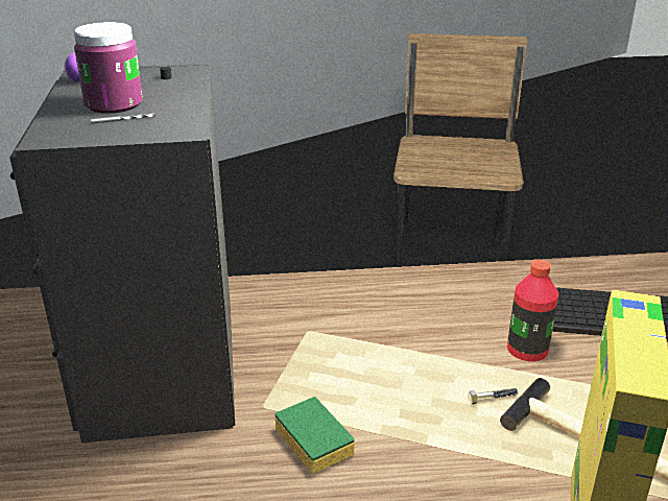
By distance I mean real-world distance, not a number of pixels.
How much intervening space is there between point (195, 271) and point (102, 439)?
1.031 ft

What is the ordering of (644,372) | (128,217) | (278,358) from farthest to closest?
1. (278,358)
2. (128,217)
3. (644,372)

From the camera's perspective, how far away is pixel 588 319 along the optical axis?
4.303 feet

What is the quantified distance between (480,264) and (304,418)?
594 mm

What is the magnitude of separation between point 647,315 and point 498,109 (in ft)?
6.797

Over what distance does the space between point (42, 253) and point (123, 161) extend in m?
0.162

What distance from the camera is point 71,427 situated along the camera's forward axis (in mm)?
1101

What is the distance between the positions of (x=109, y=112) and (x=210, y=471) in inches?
19.80

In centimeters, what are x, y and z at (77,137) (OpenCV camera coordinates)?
(-30.7, -13.5, 88.6)

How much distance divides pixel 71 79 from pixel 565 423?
87.7cm

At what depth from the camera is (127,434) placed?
1.077 m

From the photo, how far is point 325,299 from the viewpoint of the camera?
1401 mm

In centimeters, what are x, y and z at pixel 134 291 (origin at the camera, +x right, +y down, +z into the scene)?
(-25.9, 5.4, 96.1)

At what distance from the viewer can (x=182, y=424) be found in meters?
1.082

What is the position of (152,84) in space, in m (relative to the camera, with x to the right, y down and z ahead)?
(-0.261, -0.240, 1.070)

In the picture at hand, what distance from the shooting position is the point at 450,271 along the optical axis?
1485 mm

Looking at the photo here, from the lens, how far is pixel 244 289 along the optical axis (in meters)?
1.429

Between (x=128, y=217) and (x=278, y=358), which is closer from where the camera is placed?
(x=128, y=217)

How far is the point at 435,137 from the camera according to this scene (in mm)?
2879

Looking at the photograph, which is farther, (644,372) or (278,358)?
(278,358)

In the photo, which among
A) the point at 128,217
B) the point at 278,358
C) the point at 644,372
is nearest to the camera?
the point at 644,372

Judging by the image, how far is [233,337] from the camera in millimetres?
1295
